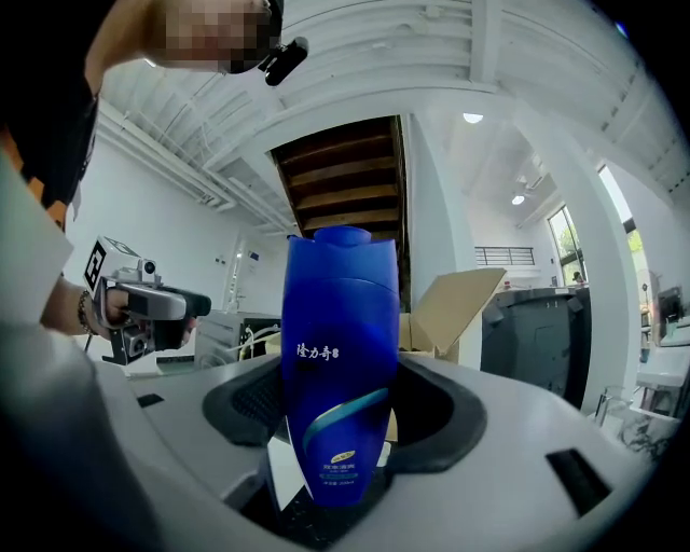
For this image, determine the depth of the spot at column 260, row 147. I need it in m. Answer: 1.225
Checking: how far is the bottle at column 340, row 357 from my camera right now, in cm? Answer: 6.6
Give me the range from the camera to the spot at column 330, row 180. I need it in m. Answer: 1.559
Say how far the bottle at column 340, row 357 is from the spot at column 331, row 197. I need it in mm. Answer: 1871
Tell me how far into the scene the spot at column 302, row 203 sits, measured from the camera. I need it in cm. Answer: 182.1
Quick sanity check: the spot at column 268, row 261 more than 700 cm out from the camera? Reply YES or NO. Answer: NO
